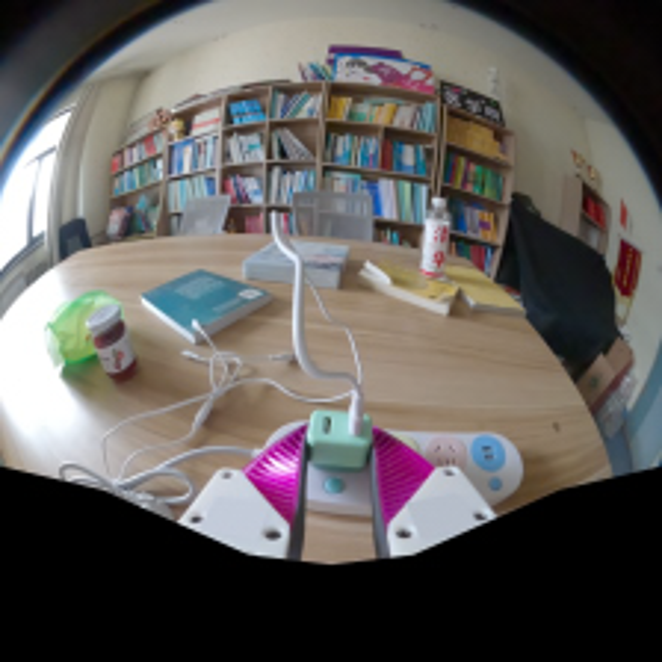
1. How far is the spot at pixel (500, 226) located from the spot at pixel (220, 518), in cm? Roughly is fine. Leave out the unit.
219
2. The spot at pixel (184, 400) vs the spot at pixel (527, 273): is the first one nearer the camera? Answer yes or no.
yes
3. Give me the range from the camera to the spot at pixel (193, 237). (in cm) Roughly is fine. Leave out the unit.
92
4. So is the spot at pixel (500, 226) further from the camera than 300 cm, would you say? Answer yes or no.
no
